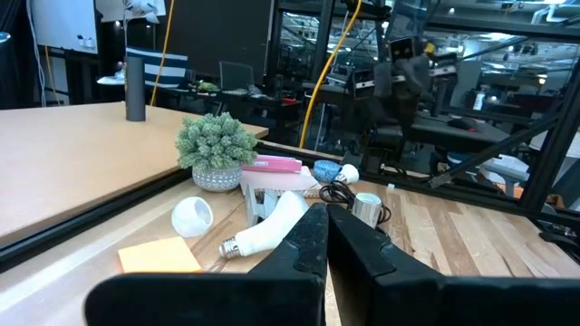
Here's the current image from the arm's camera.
Could you estimate how far the spot at pixel 404,55 is from the camera (centimeters)? Leave out the unit.
Answer: 54
Could you estimate how far the spot at pixel 282,139 is from the camera (centimeters)? Leave out the unit.
Answer: 241
Could you estimate how far the spot at pixel 273,239 is from the camera (centimeters)? Leave out the unit.
Answer: 39
Could you estimate how far the spot at pixel 398,131 is from the camera (centimeters)? Leave out the unit.
Answer: 69
